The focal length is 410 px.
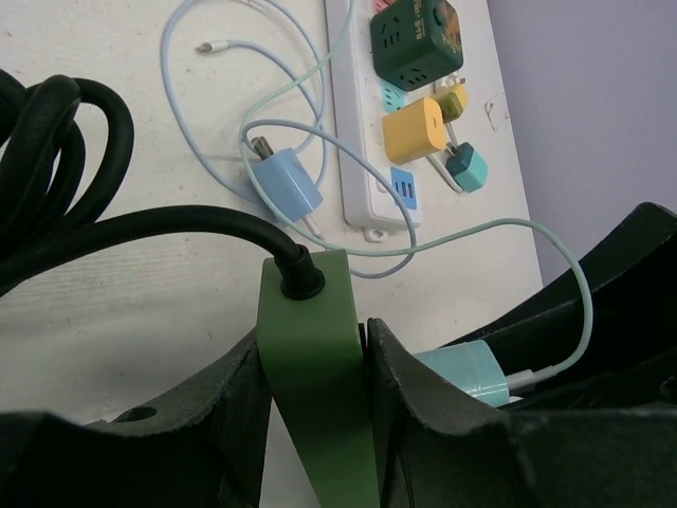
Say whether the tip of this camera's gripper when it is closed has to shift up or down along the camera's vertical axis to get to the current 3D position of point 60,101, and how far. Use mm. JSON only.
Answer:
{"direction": "up", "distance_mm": 64}

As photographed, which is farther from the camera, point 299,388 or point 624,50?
point 624,50

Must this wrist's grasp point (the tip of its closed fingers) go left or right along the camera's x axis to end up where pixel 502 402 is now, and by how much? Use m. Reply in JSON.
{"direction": "right", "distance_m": 0.066}

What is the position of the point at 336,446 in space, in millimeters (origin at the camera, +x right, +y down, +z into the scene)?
(-3, 65, 141)

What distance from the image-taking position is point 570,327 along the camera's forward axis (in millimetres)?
164

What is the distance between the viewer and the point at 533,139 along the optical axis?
2.358ft

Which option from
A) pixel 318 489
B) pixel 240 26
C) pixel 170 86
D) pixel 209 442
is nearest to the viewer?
pixel 209 442

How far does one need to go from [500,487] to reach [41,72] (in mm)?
245

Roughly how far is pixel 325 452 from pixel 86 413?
0.118 metres

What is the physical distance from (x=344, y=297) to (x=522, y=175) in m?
0.711

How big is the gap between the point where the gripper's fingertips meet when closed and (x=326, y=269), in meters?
0.030

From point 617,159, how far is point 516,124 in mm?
175

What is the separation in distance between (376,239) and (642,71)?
55.6 cm

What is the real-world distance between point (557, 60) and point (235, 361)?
78.4 centimetres

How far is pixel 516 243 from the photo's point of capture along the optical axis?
61.7 centimetres

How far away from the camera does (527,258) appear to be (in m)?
0.645

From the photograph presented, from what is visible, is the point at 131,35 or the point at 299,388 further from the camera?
the point at 131,35

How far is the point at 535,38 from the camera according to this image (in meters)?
0.706

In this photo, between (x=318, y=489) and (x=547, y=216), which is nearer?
(x=318, y=489)

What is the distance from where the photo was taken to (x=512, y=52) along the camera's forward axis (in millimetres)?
733

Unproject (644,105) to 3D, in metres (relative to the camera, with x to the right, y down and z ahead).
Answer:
(0.448, -0.228, 0.610)

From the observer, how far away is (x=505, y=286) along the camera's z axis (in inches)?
22.10

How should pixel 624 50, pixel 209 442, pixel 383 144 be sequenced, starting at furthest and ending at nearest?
pixel 624 50, pixel 383 144, pixel 209 442

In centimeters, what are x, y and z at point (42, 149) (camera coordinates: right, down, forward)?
(-7.7, -2.7, 10.3)

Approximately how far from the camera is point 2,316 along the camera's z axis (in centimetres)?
16.8

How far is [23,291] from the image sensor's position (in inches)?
6.87

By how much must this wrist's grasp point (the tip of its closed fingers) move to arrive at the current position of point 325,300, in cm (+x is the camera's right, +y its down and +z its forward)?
(0.2, -1.2, -3.0)
